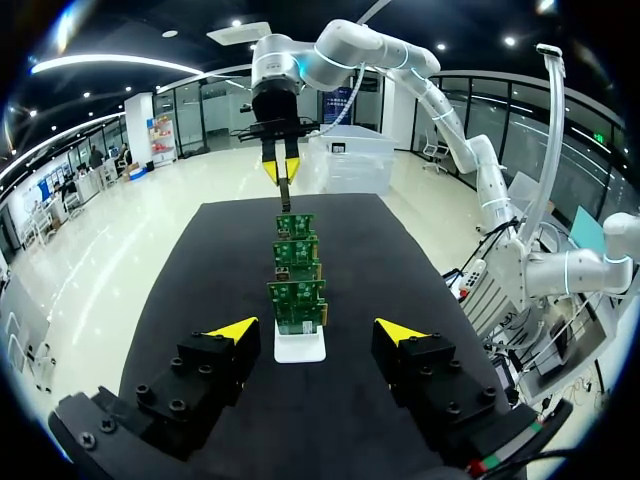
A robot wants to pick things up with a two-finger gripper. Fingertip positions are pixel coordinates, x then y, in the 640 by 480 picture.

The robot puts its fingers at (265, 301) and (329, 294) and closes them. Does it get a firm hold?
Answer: Yes

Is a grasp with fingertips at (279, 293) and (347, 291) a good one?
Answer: No

